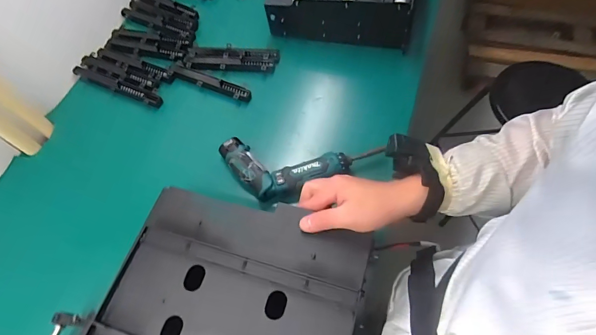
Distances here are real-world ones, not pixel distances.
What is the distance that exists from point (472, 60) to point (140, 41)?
4.453 ft

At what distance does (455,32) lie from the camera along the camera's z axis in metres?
1.551

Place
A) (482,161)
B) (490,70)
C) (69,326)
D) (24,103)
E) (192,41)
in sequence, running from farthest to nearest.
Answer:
(490,70) > (192,41) > (24,103) > (69,326) > (482,161)

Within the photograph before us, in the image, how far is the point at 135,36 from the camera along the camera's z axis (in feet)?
2.475

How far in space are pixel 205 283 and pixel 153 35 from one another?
550 millimetres

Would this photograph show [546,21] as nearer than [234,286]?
No

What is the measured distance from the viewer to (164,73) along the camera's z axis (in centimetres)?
71.9

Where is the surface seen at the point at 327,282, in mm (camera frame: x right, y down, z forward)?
(37, 147, 452)

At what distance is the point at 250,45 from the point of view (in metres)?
0.761

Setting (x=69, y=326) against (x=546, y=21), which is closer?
(x=69, y=326)

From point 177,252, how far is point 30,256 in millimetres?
386

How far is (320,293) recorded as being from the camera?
44.4cm

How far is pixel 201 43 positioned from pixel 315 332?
24.91 inches

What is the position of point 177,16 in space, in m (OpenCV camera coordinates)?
(-0.266, -0.333, 0.780)

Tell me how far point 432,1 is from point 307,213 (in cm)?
123.1

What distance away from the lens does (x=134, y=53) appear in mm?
739

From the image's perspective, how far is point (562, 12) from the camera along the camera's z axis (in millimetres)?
1498

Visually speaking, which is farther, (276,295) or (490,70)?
(490,70)

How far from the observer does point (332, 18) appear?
26.75 inches

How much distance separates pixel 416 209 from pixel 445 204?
0.041m

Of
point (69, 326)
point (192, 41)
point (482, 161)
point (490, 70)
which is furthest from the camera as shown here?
point (490, 70)

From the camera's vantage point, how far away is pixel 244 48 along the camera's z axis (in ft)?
2.437

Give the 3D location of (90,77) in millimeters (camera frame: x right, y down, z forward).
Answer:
(-423, -182, 722)
